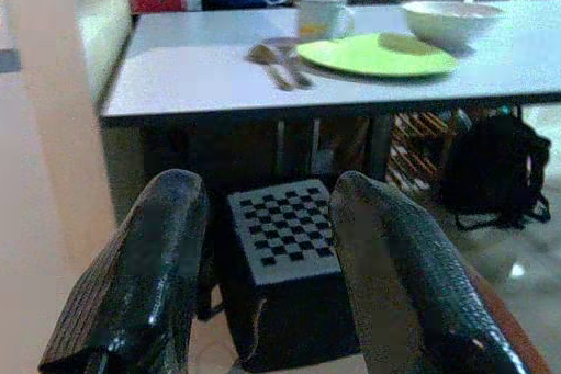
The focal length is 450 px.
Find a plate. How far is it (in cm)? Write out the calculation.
Location: (374, 54)
Opposite edges: (297, 50), (454, 58)
Size in pixels = √((454 - 297)² + (58 - 50)²) = 157 px
Actual size ≈ 23.4 cm
Distance from the camera = focal length · actual size / size in pixels = 450 · 23.4 / 157 = 67.1 cm
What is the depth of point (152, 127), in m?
0.576
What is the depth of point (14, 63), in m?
0.633
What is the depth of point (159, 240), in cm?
7.1
